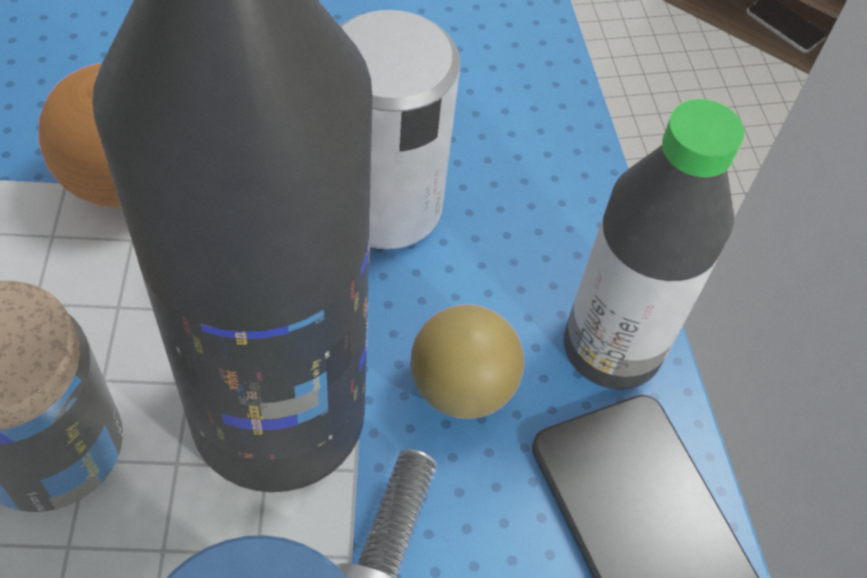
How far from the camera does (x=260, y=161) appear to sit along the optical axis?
30.5cm

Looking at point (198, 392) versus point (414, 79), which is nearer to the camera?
point (198, 392)

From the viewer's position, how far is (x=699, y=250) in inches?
17.49

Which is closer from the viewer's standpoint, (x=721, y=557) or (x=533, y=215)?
(x=721, y=557)

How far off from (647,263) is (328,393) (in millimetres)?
148

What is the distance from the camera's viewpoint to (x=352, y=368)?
17.50 inches

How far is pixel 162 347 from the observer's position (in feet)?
1.780

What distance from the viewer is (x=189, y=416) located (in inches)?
18.67

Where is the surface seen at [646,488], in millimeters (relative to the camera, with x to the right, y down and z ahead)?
(104, 98, 511)

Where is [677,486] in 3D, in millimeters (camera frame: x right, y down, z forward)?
(120, 97, 512)

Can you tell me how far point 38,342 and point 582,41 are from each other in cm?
41.2

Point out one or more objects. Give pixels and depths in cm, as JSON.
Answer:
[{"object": "bottle", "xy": [655, 248], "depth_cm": 44.5}, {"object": "bolt", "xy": [395, 517], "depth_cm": 47.3}]

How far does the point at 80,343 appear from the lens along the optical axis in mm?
446

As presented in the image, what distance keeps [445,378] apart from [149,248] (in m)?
0.185

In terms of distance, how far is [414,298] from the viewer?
57.0 centimetres

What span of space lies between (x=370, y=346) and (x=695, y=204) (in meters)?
0.198

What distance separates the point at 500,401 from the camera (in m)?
0.504

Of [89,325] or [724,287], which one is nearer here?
[89,325]
